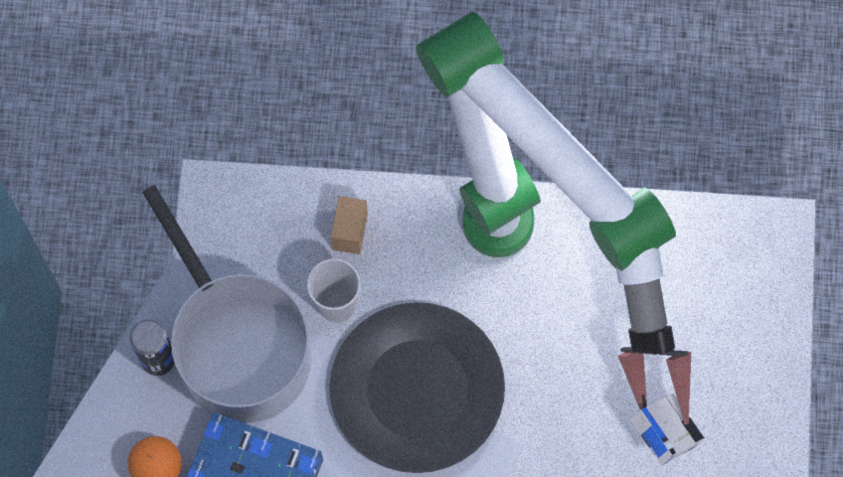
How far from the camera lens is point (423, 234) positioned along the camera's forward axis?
3.741 meters

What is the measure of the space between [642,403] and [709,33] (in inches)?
56.74

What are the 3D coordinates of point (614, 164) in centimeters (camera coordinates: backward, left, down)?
(-466.7, -36.7, -14.1)

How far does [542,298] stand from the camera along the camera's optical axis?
3.708 metres

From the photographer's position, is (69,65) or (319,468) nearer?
(319,468)

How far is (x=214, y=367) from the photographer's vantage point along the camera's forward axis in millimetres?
3677

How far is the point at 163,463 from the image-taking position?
11.705 ft

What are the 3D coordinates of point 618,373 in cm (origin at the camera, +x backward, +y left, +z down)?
(-367.3, -29.5, 20.1)

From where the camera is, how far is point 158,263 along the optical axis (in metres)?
4.620

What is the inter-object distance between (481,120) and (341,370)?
48.8 centimetres

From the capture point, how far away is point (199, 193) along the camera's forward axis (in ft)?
12.353

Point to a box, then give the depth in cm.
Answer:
[666,429], 343.3 cm

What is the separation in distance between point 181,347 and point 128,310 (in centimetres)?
95.9

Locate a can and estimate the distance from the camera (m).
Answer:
(152, 347), 3.553 m

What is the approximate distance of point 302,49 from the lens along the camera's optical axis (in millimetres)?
4745

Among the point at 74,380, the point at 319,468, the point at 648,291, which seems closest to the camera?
the point at 648,291

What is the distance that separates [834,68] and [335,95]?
95.9cm

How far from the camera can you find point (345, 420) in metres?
3.638

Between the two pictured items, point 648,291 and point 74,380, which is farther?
point 74,380
